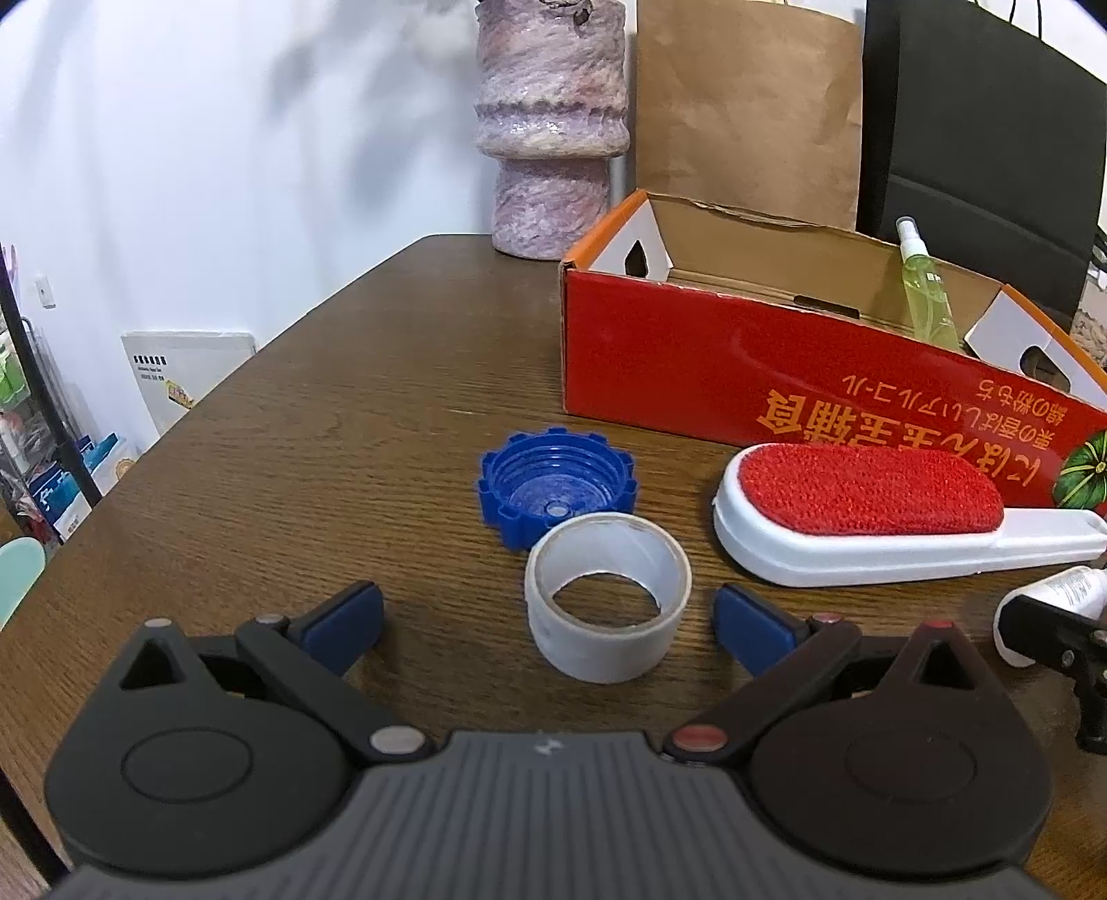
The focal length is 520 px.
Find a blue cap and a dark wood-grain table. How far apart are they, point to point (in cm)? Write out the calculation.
Blue cap: pixel (554, 496), depth ≈ 17.8 cm
Dark wood-grain table: pixel (291, 444), depth ≈ 22.3 cm
Difference across the image ≈ 12.6 cm
Depth difference = 22.3 − 17.8 = 4.5 cm
Distance = √(difference across the image² + depth difference²) = √(12.6² + 4.5²) = 13.4 cm
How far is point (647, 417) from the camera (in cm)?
22.4
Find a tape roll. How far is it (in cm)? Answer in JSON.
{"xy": [607, 603], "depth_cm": 15.8}
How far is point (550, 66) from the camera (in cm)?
30.8
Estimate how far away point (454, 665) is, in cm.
14.1
